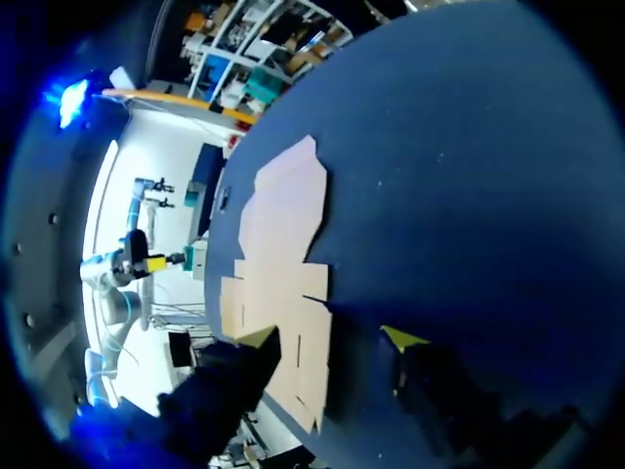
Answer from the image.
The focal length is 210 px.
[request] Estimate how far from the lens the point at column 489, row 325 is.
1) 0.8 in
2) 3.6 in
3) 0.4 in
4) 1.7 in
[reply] 2
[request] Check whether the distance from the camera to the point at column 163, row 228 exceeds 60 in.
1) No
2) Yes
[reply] 2
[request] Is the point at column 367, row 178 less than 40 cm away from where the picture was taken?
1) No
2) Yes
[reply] 2
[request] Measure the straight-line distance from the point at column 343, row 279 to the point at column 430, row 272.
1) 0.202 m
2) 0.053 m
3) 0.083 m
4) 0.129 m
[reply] 3
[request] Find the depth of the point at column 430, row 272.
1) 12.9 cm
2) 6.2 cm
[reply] 1
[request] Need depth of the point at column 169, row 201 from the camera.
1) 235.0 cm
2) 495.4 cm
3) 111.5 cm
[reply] 1
